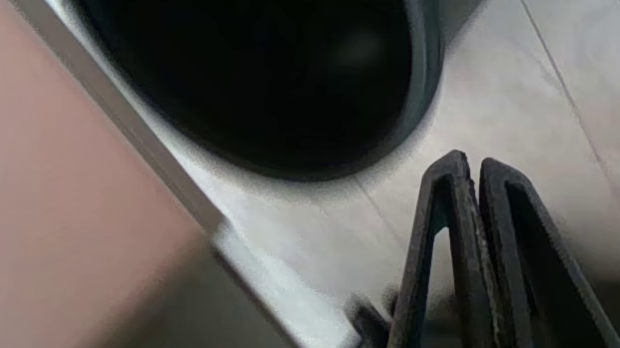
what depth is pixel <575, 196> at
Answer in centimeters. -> I'd estimate 62.4 cm.
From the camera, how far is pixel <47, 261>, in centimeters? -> It's about 86.9 cm away.
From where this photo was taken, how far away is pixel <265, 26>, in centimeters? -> Looks like 52.0 cm.
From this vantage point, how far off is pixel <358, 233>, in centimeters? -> I'd estimate 86.4 cm.
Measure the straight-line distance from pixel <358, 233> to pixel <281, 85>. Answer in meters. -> The distance is about 0.410 m.
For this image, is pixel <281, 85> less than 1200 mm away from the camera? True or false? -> true
